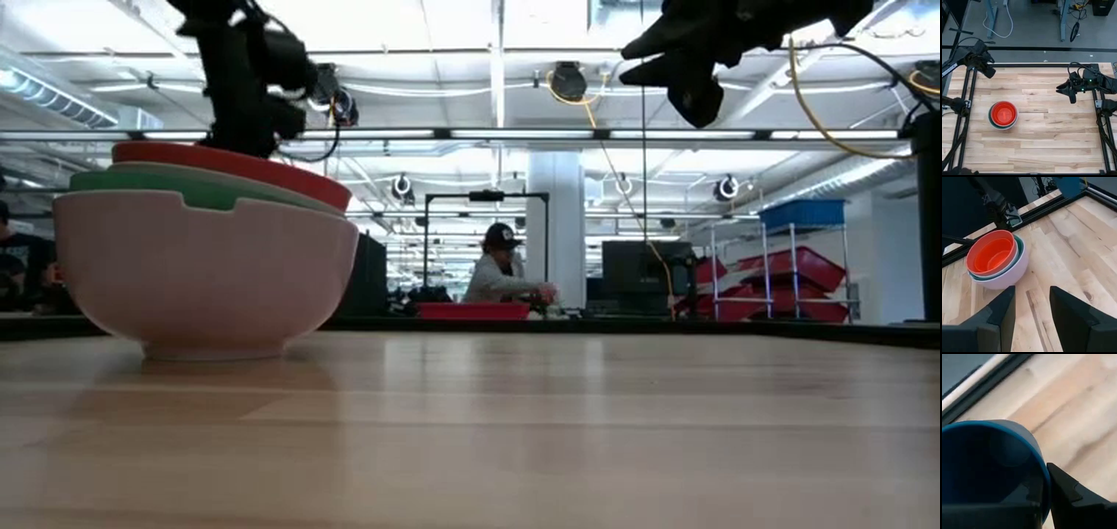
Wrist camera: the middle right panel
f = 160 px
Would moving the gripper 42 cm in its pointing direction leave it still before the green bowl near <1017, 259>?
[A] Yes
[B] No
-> B
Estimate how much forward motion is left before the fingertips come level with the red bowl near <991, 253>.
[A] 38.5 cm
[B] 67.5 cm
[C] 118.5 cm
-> A
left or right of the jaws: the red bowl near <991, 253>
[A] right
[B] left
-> B
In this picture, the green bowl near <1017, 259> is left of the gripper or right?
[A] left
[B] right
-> A
